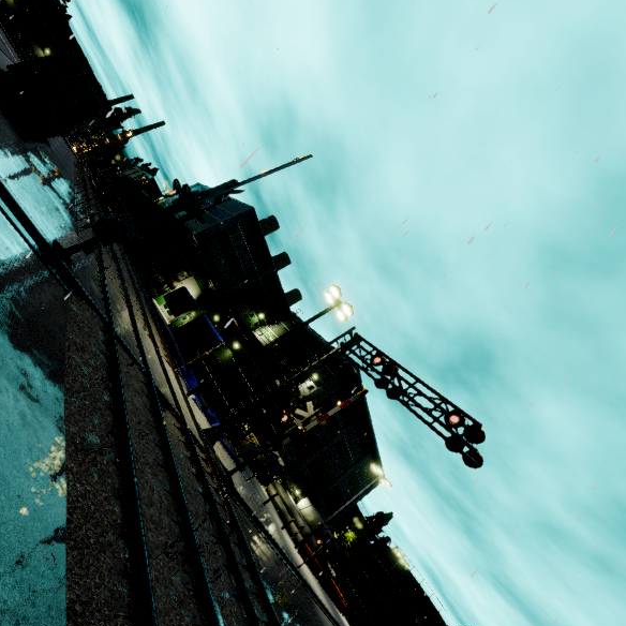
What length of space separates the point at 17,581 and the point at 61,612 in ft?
1.84

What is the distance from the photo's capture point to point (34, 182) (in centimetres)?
1061

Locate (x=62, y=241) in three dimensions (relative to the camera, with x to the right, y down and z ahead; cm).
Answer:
(-731, -208, 979)

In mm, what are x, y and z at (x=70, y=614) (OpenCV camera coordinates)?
(-2213, 2738, 3132)

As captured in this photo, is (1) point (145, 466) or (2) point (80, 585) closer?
(2) point (80, 585)

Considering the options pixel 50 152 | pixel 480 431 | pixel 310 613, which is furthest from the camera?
pixel 50 152

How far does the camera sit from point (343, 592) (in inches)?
2236

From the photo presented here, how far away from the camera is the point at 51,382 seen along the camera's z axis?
5199 mm

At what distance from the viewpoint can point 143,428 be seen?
25.8 ft

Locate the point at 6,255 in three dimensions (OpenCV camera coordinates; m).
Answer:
(-5.65, -1.06, 6.18)

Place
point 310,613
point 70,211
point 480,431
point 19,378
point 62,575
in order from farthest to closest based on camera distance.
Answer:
point 310,613, point 70,211, point 480,431, point 19,378, point 62,575

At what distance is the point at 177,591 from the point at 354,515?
250 feet

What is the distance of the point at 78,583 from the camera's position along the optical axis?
3.42 metres

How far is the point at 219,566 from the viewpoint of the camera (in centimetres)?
775

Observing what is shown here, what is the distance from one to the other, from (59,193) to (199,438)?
43.5 feet

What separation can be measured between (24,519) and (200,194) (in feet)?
28.4

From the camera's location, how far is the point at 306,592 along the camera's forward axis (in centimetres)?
2216

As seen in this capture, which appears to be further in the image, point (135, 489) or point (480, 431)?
point (480, 431)

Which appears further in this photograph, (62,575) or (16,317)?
(16,317)

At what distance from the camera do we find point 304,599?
19.6 m

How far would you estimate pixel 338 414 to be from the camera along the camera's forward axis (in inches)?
1598

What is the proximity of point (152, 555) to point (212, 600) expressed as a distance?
140 cm

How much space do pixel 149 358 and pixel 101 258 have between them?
4968 millimetres
